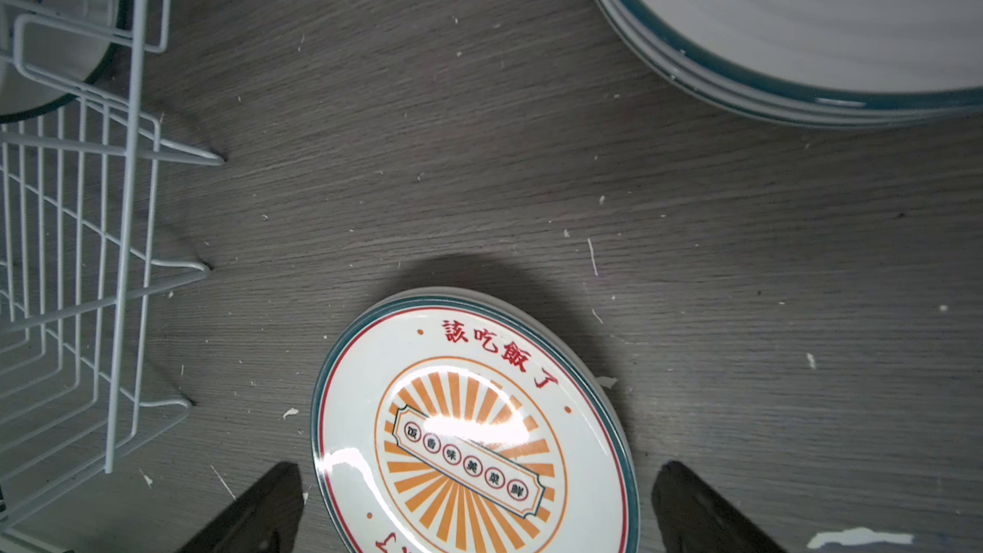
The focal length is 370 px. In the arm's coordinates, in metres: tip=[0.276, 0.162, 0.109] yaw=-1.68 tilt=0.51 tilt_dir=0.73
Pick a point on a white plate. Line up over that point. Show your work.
White plate: at (473, 463)
Going straight down, the gripper lands at: (550, 374)
Gap right in the picture: about -0.040 m
Gap up in the picture: about -0.055 m
Picture right, in the arm's axes = (cos(yaw), sin(yaw)) = (cos(-1.68), sin(-1.68)) = (-0.109, -0.994)
Picture up, in the arm's axes = (-sin(yaw), cos(yaw)) = (0.994, -0.109)
Move = gap right * picture right + gap up * picture up = -0.040 * (-0.109, -0.994) + (-0.055) * (0.994, -0.109) = (-0.050, 0.046) m
Goal = tip + move = (0.276, 0.162) + (-0.050, 0.046) = (0.226, 0.208) m
Distance to move = sqrt((-0.050)^2 + 0.046^2) = 0.068 m
Lined up before the move (within 0.02 m)? 0.068 >= 0.02, so no
